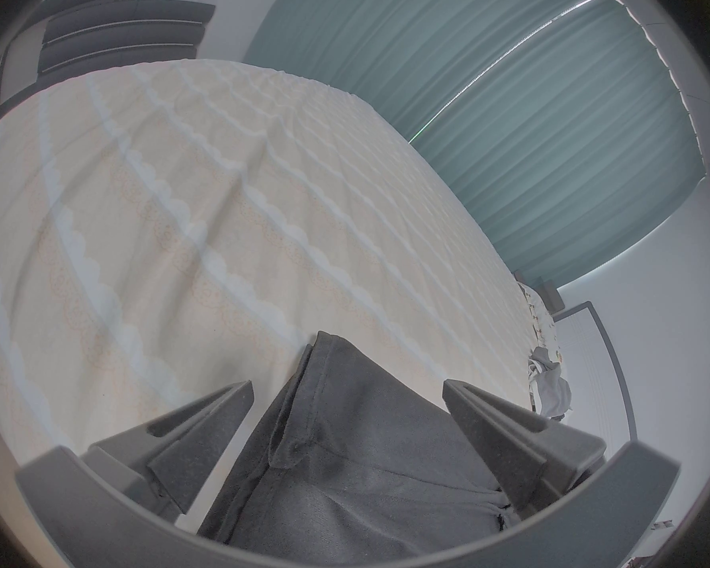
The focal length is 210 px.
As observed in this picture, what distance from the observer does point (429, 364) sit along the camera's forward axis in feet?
0.739

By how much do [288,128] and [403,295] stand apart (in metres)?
0.298

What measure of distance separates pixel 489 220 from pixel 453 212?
2.973 ft

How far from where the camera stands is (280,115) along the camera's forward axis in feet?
0.866

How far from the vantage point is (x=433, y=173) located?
36.28 inches

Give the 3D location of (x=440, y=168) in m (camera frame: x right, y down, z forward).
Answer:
(0.598, -0.795, 1.268)

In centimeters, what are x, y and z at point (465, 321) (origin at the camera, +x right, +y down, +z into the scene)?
(19.5, 6.5, 33.9)

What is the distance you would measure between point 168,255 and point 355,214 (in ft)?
0.689

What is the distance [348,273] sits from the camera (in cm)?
20.4

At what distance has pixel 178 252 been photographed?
107 millimetres

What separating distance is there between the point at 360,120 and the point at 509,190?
1199mm

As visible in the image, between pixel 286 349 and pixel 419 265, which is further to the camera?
pixel 419 265

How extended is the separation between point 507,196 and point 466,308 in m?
1.355

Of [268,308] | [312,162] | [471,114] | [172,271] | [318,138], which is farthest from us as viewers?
[471,114]

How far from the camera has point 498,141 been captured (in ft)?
3.296

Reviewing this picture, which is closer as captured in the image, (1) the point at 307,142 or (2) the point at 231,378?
(2) the point at 231,378

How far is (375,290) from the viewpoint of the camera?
0.220 metres

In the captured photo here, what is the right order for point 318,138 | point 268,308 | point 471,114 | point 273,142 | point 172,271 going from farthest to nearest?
point 471,114 → point 318,138 → point 273,142 → point 268,308 → point 172,271

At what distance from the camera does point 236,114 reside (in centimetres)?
19.8

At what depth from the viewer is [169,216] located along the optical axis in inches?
4.32

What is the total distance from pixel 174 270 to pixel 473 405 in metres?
0.171

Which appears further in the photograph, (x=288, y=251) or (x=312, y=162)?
(x=312, y=162)

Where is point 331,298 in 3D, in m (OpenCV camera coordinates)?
(-0.020, 0.013, 0.178)
